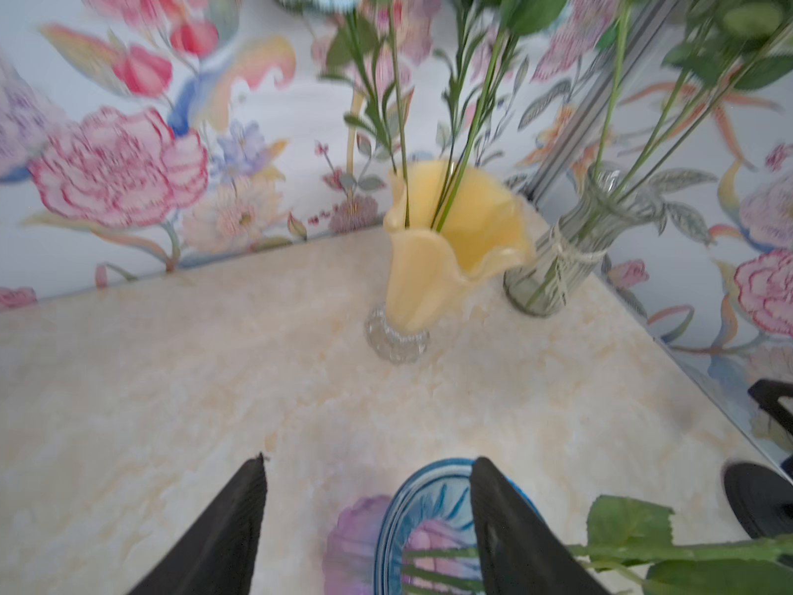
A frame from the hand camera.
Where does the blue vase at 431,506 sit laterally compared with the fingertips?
Right: 3.4 cm.

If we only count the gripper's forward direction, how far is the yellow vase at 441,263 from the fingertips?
~18.7 cm.

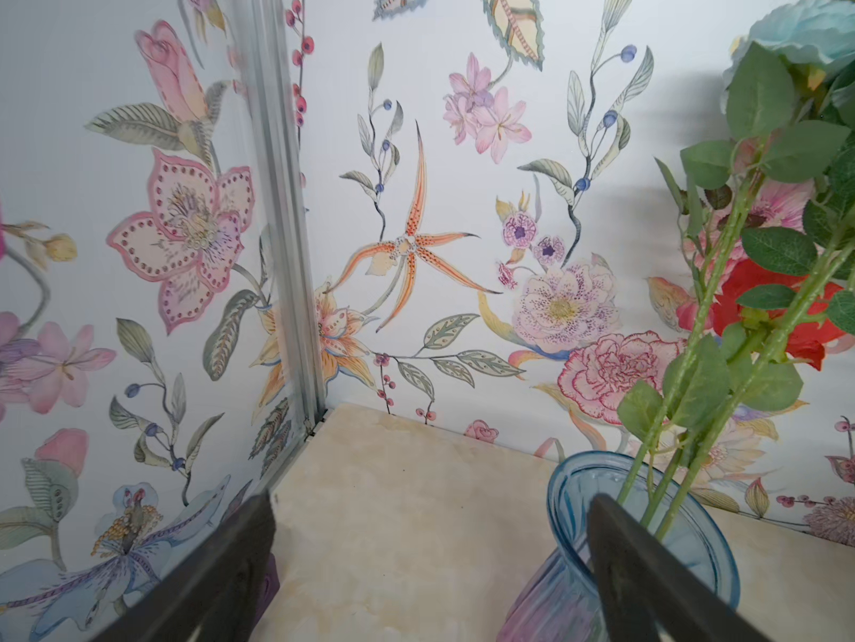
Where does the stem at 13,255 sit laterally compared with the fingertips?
Left: 28.9 cm.

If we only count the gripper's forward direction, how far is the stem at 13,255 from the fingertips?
~17.7 cm.

